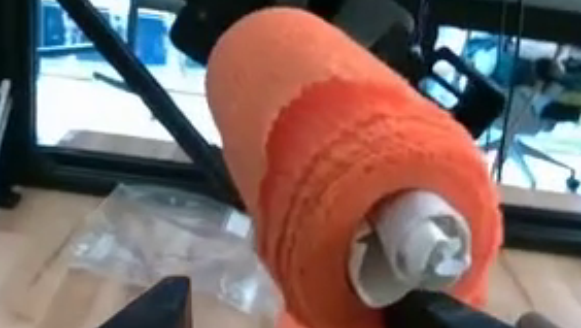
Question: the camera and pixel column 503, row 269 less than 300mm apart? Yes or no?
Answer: no

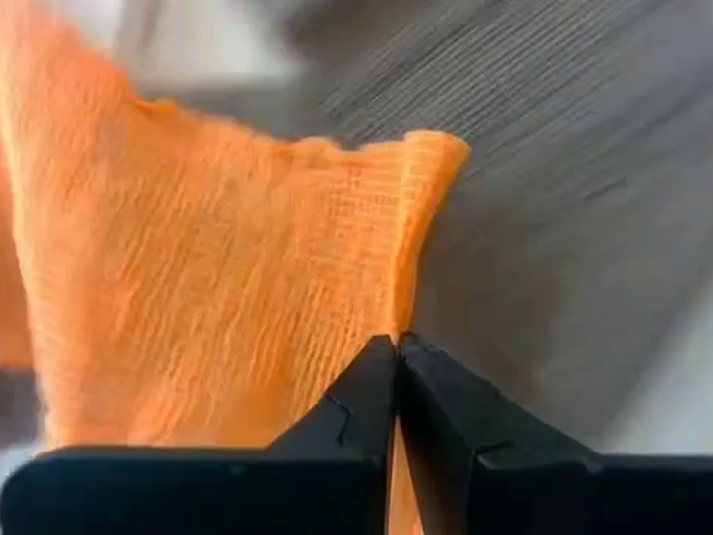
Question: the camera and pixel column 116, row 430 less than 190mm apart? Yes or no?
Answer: yes

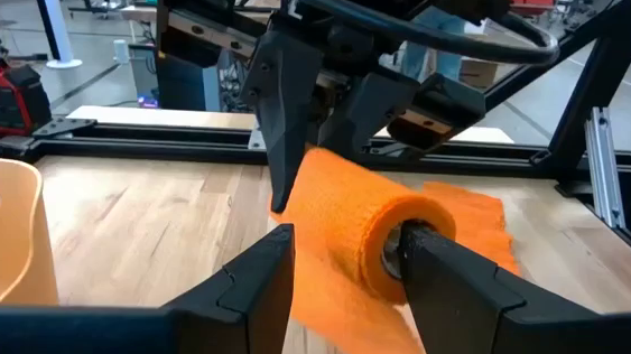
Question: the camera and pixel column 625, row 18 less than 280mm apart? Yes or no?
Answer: no

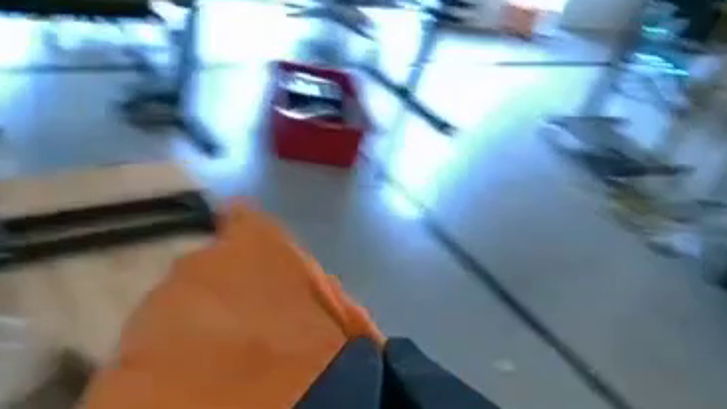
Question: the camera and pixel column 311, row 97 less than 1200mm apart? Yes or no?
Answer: no

